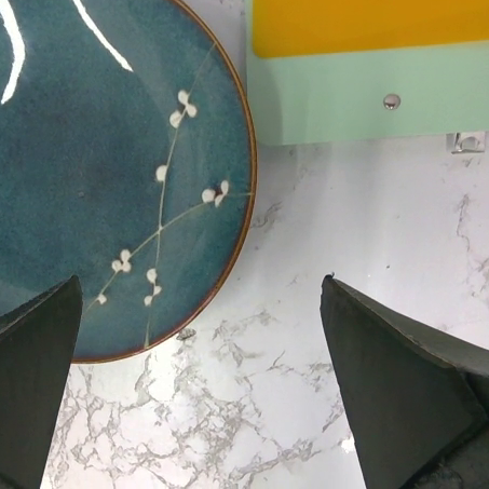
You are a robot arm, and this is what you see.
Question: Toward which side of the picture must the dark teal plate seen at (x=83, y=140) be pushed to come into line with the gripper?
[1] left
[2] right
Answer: 2

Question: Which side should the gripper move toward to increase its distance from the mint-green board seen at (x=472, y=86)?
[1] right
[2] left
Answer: 2

